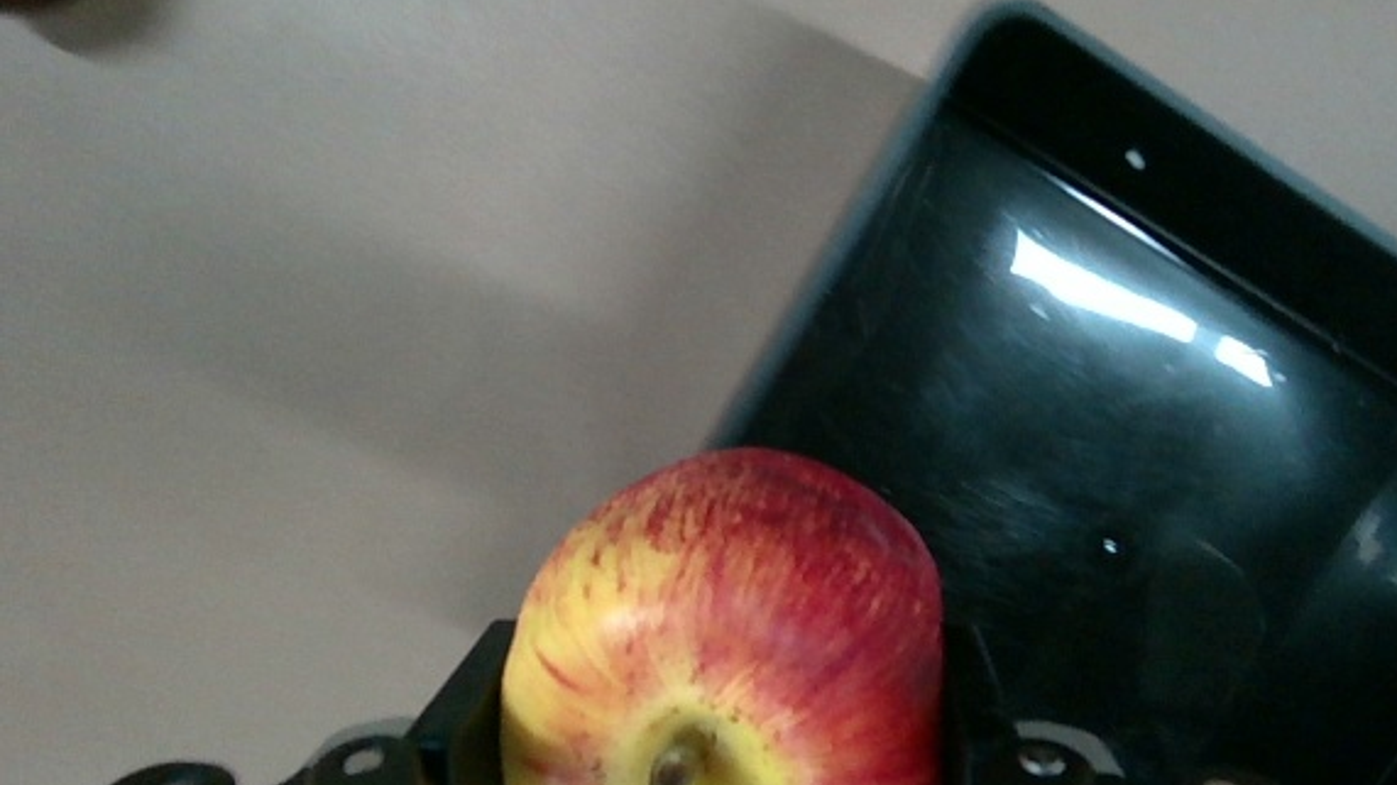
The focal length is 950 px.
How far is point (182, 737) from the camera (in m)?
0.355
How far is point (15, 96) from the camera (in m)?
0.316
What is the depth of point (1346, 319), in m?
0.312
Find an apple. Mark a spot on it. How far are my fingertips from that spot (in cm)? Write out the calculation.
Where the fingertips would meet: pixel (731, 701), depth ≈ 16.4 cm
Apple: pixel (720, 685), depth ≈ 12.7 cm
Ahead = object depth - fingertip depth = 12.7 - 16.4 = -3.7 cm
Right of the fingertips ≈ 0.1 cm
Down from the fingertips ≈ -1.6 cm
Distance = √(ahead² + right² + down²) = √((-3.7)² + 0.1² + (-1.6)²) = 4.0 cm
